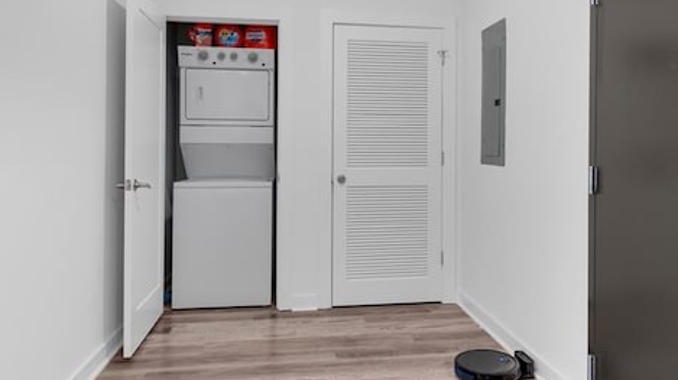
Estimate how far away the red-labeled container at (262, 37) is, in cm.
398.6
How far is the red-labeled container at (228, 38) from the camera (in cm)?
394.7
